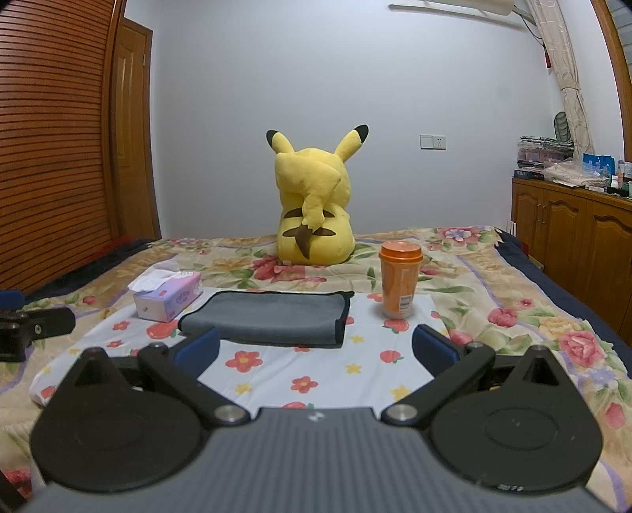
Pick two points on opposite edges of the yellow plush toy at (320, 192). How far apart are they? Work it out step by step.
Actual span ~ 35.0 cm
Edges: (318, 149), (325, 264)
Span in the image = sqrt((325 - 318)**2 + (264 - 149)**2) = 115 px
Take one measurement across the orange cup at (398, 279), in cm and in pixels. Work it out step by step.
Actual span ~ 6.4 cm
Edges: (382, 279), (417, 279)
Span in the image = 417 - 382 = 35 px
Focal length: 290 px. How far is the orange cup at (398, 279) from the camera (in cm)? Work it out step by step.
Depth = focal length * actual span / span in the image = 290 * 6.4 / 35 = 53.0 cm
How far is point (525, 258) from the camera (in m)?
0.816
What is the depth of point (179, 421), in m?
0.049
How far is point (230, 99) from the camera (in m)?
1.675
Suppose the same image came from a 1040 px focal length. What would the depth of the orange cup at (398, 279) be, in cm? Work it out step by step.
Depth = focal length * actual span / span in the image = 1040 * 6.4 / 35 = 190.2 cm
